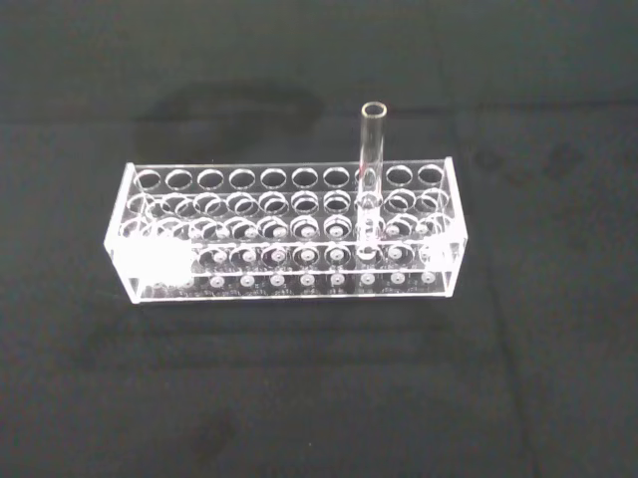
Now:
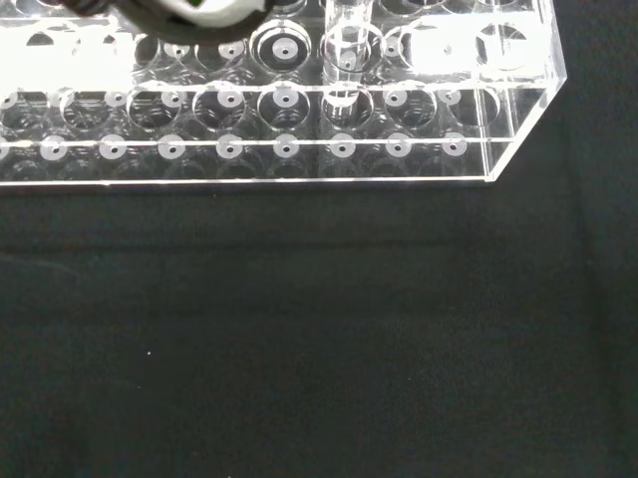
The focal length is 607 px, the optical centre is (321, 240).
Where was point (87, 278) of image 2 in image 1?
[234, 346]
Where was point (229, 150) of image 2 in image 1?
[307, 281]
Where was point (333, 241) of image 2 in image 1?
[364, 327]
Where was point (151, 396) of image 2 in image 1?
[269, 405]
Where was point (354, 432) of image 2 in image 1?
[378, 424]
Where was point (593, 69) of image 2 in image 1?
[504, 239]
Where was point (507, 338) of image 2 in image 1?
[461, 376]
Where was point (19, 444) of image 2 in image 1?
[202, 428]
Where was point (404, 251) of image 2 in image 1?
[403, 332]
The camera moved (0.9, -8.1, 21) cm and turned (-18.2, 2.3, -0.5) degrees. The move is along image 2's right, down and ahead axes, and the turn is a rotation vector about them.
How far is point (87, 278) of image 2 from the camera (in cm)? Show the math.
Same point in image 1: (234, 346)
Lens distortion: small
Without the rotation = (234, 346) rotated by (18.2, -2.3, 0.5) degrees = (209, 151)
Disparity in y = 151 − 278 = -127 px
Pixels from centre = 151 − 240 = -89 px
Depth = (focal length × move down − pixels from centre × move ahead) ÷ disparity = (607 × (-8.1) − (-89) × 21) ÷ (-127) = (-4916.7 − (-1869)) ÷ (-127) = -3047.7 ÷ (-127) = 24.0 cm
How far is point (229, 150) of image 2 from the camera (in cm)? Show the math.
Same point in image 1: (307, 281)
Lens distortion: small
Without the rotation = (307, 281) rotated by (18.2, -2.3, 0.5) degrees = (282, 85)
Disparity in y = 85 − 150 = -65 px
Pixels from centre = 85 − 240 = -155 px
Depth = (focal length × move down − pixels from centre × move ahead) ÷ disparity = (607 × (-8.1) − (-155) × 21) ÷ (-65) = (-4916.7 − (-3255)) ÷ (-65) = -1661.7 ÷ (-65) = 25.6 cm
